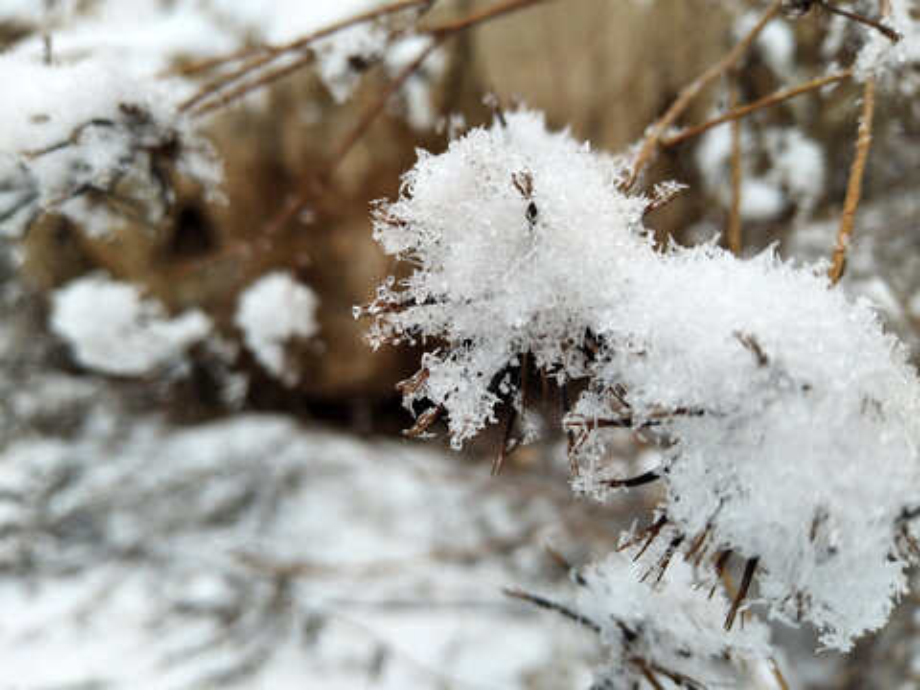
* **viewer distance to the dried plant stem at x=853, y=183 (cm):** 18.0
